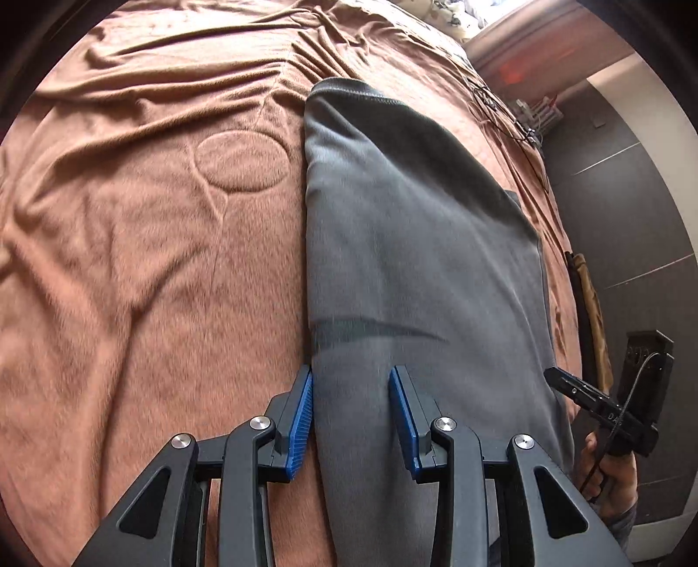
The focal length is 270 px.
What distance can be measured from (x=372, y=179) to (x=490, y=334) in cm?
13.3

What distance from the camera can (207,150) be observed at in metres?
0.118

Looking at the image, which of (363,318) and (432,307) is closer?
(363,318)

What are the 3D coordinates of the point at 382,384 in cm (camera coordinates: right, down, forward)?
(1.4, 3.7, 11.5)

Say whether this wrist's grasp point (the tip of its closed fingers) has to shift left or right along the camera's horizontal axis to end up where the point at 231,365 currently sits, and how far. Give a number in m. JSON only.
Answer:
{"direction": "left", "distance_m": 0.050}

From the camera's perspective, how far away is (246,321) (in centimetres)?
11.2

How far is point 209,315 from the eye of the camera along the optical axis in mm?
103

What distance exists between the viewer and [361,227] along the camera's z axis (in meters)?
0.136

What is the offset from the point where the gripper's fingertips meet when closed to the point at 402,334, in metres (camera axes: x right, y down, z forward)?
(0.026, -0.019, 0.003)

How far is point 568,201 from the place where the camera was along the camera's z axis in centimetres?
114.0

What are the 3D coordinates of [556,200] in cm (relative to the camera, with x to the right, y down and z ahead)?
(126.8, -62.5, 120.4)

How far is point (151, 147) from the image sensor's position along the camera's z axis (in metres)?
0.098

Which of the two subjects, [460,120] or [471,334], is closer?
[471,334]

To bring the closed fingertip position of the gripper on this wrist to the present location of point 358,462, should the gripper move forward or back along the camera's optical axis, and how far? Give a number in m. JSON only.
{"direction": "back", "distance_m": 0.030}

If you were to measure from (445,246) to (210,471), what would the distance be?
177 mm

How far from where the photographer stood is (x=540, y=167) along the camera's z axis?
0.513 m

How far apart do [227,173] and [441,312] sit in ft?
0.473

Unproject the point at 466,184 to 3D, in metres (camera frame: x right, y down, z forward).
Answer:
(0.102, -0.104, 0.206)

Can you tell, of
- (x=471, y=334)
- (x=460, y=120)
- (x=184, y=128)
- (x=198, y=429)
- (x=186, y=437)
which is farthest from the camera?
(x=460, y=120)

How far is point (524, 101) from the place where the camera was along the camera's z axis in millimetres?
950

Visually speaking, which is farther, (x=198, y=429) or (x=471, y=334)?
(x=471, y=334)

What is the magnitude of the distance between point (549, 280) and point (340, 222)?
0.378 metres

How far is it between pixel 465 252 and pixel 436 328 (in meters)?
0.073

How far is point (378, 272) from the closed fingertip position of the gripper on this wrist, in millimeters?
52

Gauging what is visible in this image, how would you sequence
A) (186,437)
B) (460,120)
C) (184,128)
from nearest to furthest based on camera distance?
(186,437) → (184,128) → (460,120)

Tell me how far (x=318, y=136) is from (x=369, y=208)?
0.063 meters

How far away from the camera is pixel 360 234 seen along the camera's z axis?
0.134m
